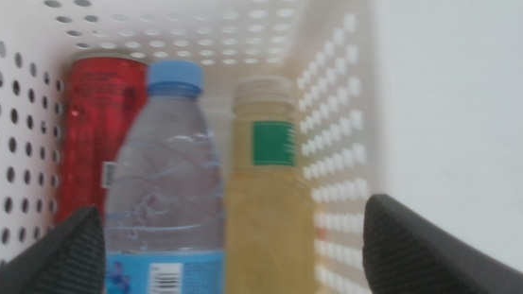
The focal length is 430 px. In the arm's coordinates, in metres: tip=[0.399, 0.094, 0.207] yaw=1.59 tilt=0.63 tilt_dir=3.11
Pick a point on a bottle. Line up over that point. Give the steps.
Bottle: pixel (165, 213)
Where the gripper would land: (227, 238)
Offset right in the picture ≈ -0.030 m
Offset up in the picture ≈ 0.013 m
Picture right, in the arm's axes = (cos(yaw), sin(yaw)) = (cos(1.59), sin(1.59)) = (-0.019, 1.000)
Picture up, in the arm's axes = (-sin(yaw), cos(yaw)) = (-1.000, -0.019)
Move = offset right × picture right + offset up × picture up = -0.030 × (-0.019, 1.000) + 0.013 × (-1.000, -0.019) = (-0.012, -0.030) m
New position = tip + move = (0.399, 0.094) + (-0.012, -0.030) = (0.387, 0.064) m
Distance to move = √((-0.012)² + (-0.030)²) = 0.032 m
Lined up before moving (within 0.02 m)? 0.032 ≥ 0.02, so no
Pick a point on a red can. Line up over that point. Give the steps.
Red can: pixel (106, 95)
Where the gripper would land: (227, 238)
Offset right in the picture ≈ -0.072 m
Offset up in the picture ≈ 0.088 m
Picture right, in the arm's axes = (cos(yaw), sin(yaw)) = (cos(1.59), sin(1.59)) = (-0.019, 1.000)
Picture up, in the arm's axes = (-sin(yaw), cos(yaw)) = (-1.000, -0.019)
Move = offset right × picture right + offset up × picture up = -0.072 × (-0.019, 1.000) + 0.088 × (-1.000, -0.019) = (-0.087, -0.074) m
New position = tip + move = (0.399, 0.094) + (-0.087, -0.074) = (0.312, 0.020) m
Distance to move = √((-0.087)² + (-0.074)²) = 0.114 m
Lined up before moving (within 0.02 m)? 0.114 ≥ 0.02, so no
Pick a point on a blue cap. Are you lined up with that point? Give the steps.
Blue cap: pixel (167, 71)
Where the gripper would land: (227, 238)
Offset right in the picture ≈ -0.030 m
Offset up in the picture ≈ 0.090 m
Picture right, in the arm's axes = (cos(yaw), sin(yaw)) = (cos(1.59), sin(1.59)) = (-0.019, 1.000)
Picture up, in the arm's axes = (-sin(yaw), cos(yaw)) = (-1.000, -0.019)
Move = offset right × picture right + offset up × picture up = -0.030 × (-0.019, 1.000) + 0.090 × (-1.000, -0.019) = (-0.089, -0.032) m
New position = tip + move = (0.399, 0.094) + (-0.089, -0.032) = (0.310, 0.062) m
Distance to move = √((-0.089)² + (-0.032)²) = 0.095 m
Lined up (within 0.02 m)? 0.095 ≥ 0.02, so no
